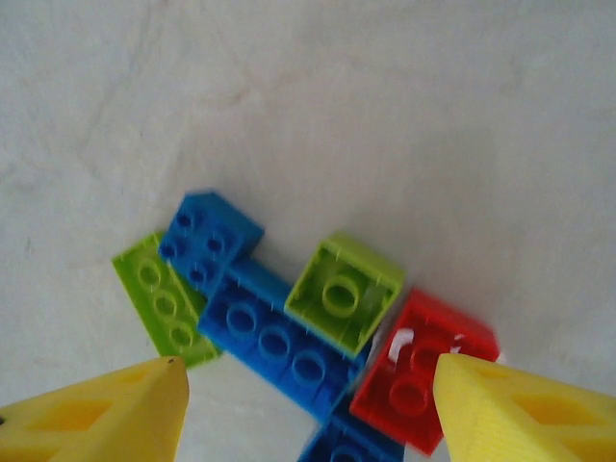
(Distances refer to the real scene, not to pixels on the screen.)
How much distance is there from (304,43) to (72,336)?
20.3cm

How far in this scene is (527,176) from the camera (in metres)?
0.126

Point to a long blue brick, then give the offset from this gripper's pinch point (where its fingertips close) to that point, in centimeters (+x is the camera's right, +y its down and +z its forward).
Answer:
(274, 341), offset (-1.3, 0.8, 5.7)

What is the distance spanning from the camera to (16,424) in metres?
0.061

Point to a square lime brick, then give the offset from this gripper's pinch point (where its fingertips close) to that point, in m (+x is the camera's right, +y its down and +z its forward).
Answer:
(342, 290), offset (0.013, -0.014, 0.047)

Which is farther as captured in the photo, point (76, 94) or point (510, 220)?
point (76, 94)

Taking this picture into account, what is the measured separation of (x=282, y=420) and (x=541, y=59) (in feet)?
0.581

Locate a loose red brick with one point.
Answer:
[419, 370]

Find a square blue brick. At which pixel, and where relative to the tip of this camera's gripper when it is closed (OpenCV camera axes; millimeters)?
[207,236], offset (-39, -33, 55)

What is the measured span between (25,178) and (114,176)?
0.065 meters

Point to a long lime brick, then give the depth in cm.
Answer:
(165, 303), 17.7 cm

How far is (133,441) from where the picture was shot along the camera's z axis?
0.218 feet

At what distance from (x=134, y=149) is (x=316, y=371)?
131mm

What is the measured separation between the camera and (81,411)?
7.1 centimetres

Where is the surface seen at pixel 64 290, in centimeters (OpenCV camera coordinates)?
(-13.6, 3.3, 21.4)

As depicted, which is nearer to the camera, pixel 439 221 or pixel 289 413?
pixel 439 221

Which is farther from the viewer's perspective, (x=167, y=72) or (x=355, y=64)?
(x=167, y=72)

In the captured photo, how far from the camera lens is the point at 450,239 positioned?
13.8 centimetres

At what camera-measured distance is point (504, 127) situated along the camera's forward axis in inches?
4.96

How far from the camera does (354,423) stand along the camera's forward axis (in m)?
0.142

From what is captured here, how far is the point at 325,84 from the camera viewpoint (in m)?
0.144

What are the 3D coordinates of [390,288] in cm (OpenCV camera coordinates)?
(3.0, 2.0, 13.2)
